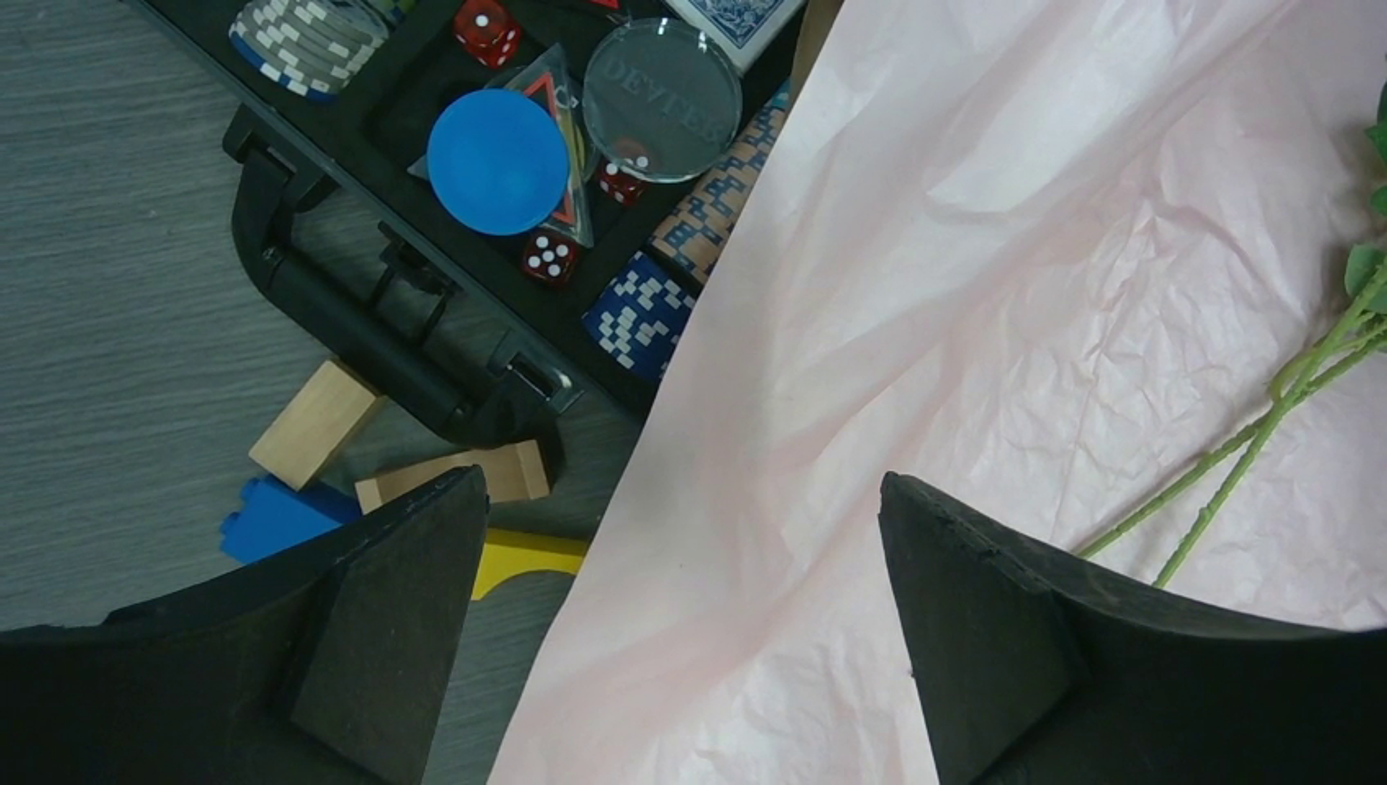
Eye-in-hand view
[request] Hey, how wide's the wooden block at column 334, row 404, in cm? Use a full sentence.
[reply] Side to side, the width of the wooden block at column 334, row 404 is about 2.6 cm.
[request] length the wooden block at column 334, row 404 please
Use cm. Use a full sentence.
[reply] The longest measurement of the wooden block at column 334, row 404 is around 5.1 cm.
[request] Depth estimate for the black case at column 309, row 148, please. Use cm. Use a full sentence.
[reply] In this image, the depth of the black case at column 309, row 148 is roughly 24.6 cm.
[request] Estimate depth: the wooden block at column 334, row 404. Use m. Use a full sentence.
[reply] From where the picture was taken, the wooden block at column 334, row 404 is about 0.281 m away.
